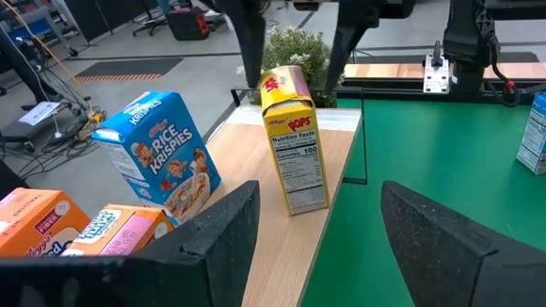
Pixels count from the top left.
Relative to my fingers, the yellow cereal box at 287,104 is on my left.
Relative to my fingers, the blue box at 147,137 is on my left.
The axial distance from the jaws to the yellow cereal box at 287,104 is 13.4 centimeters.
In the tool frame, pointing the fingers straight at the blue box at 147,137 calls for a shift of 13.6 centimeters to the left and 3.1 centimeters down.
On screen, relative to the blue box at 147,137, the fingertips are lower.
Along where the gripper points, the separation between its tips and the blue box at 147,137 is 14.9 centimeters.
